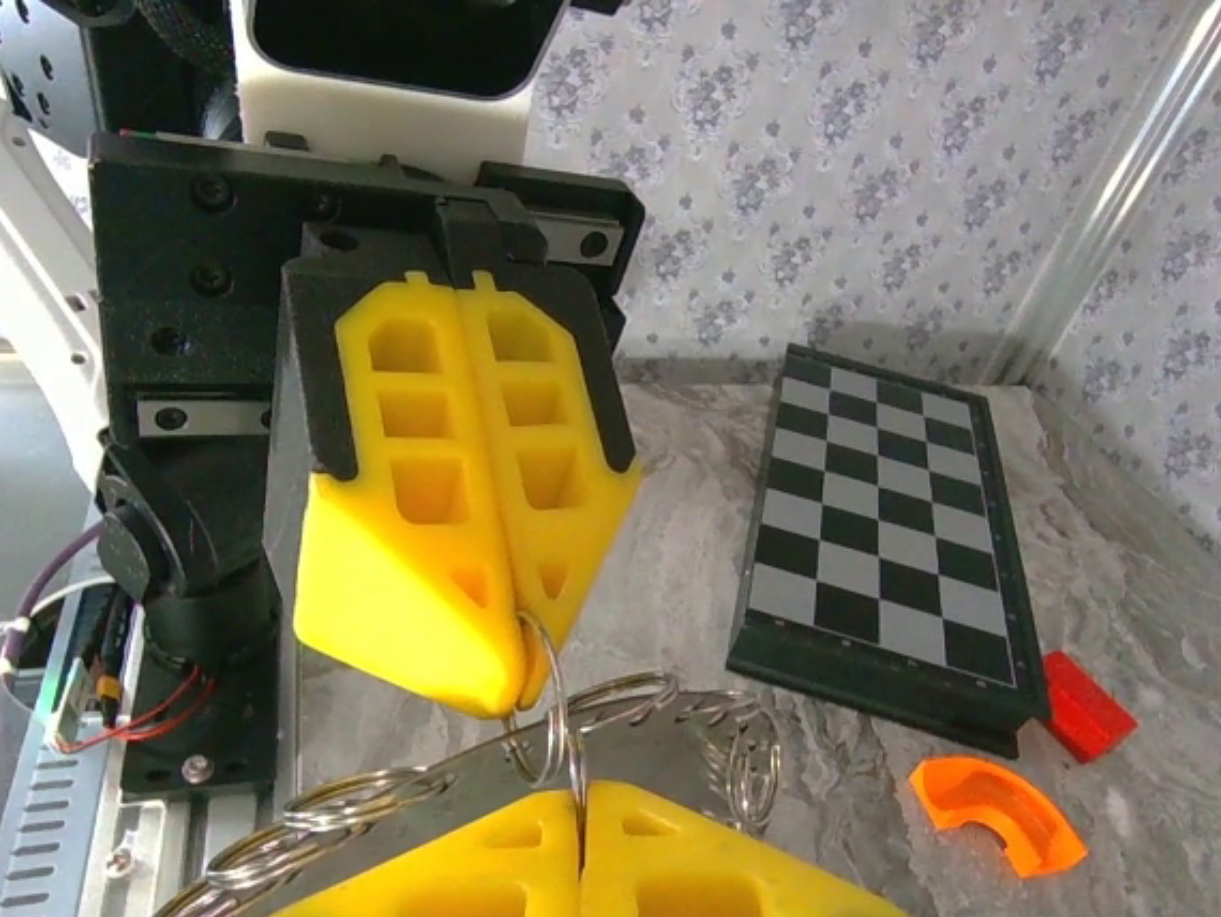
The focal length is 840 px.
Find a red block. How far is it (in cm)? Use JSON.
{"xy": [1089, 723], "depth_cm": 48.9}
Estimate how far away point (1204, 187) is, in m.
0.71
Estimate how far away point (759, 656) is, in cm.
49.8
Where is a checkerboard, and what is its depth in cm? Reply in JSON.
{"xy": [883, 558], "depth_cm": 54.8}
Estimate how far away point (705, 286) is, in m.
0.76
